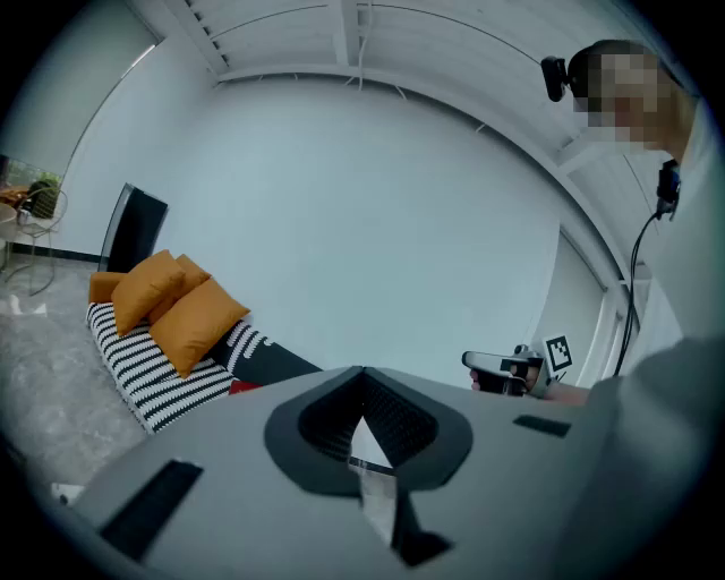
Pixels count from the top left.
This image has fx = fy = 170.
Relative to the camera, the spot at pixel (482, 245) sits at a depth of 93 cm.
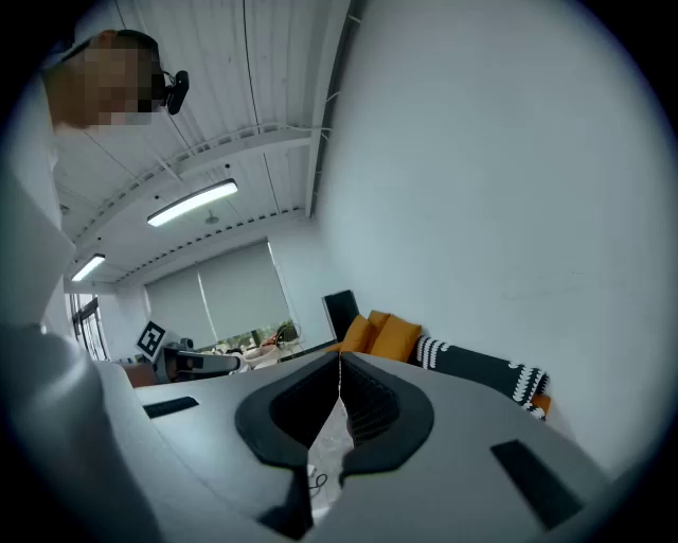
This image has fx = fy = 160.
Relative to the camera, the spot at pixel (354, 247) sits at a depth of 174 cm.
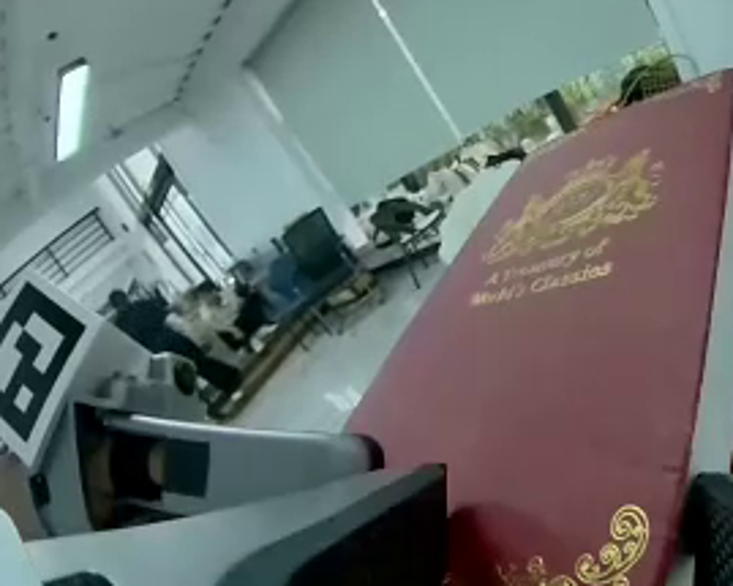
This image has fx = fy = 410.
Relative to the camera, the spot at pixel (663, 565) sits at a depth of 6 cm.
